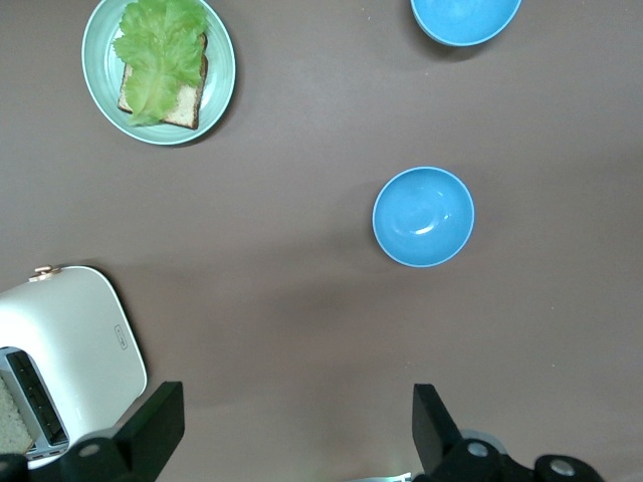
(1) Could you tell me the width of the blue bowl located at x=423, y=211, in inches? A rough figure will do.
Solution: 5 inches
